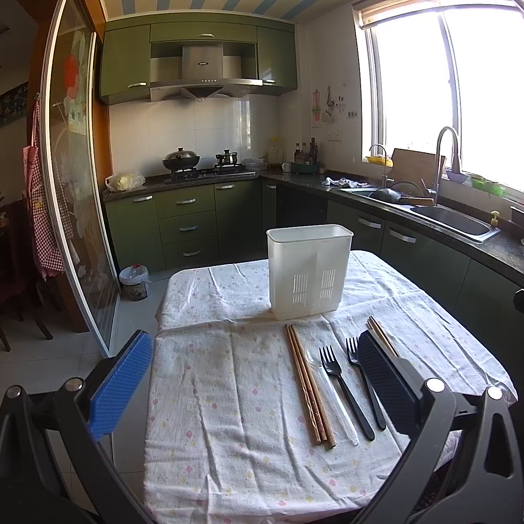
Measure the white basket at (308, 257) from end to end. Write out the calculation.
Real size ~ 16.5 cm
Edges: (309, 226), (313, 313)
Size in the image = sqrt((313 - 309)**2 + (313 - 226)**2) = 87 px
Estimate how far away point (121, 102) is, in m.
1.697
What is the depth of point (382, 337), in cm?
38.3
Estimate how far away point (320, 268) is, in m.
0.415
